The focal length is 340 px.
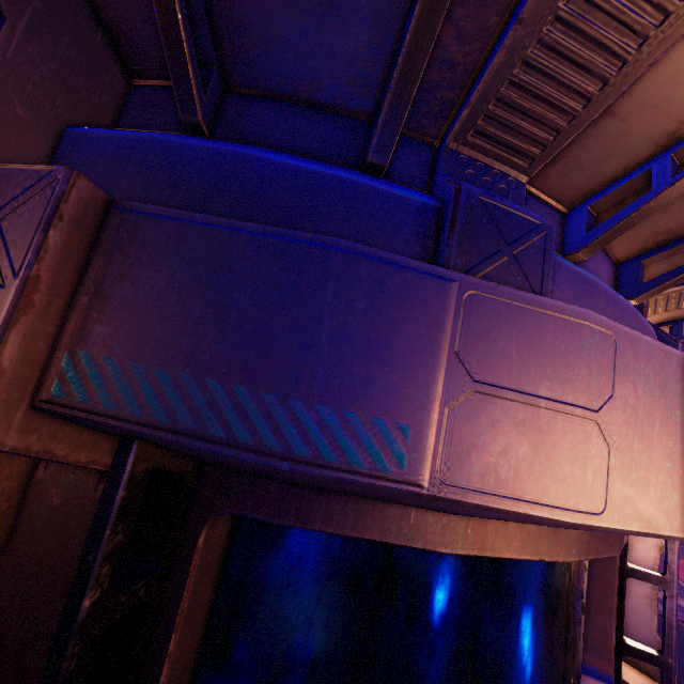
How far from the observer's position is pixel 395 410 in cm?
95

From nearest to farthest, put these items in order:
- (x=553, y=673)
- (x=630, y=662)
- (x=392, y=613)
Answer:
(x=392, y=613), (x=553, y=673), (x=630, y=662)

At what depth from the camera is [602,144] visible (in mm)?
1462

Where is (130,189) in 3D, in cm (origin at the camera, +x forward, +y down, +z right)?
(121, -54, -74)

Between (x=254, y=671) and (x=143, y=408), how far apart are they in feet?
4.53

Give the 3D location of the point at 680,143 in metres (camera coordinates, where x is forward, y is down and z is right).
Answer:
(1.43, -0.83, 1.41)

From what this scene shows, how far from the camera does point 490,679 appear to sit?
5.48 feet

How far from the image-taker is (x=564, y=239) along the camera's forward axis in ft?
5.68

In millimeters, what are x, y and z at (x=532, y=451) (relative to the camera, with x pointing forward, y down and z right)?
(999, 320, 557)

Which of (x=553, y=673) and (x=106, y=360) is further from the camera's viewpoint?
(x=553, y=673)

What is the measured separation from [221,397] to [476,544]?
130 centimetres

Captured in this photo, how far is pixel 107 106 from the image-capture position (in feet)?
4.82

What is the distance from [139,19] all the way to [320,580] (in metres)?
2.46

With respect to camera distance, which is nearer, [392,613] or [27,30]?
[27,30]

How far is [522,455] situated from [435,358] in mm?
376

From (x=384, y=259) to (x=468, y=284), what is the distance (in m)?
0.27

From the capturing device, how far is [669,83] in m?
1.26

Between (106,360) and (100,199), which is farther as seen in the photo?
(100,199)

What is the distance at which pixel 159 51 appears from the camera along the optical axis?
4.66 feet

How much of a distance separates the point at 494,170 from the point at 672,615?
358cm

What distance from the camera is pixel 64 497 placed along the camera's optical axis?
1318 millimetres

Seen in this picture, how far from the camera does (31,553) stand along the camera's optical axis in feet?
4.24

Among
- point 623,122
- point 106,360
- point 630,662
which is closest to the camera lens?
point 106,360
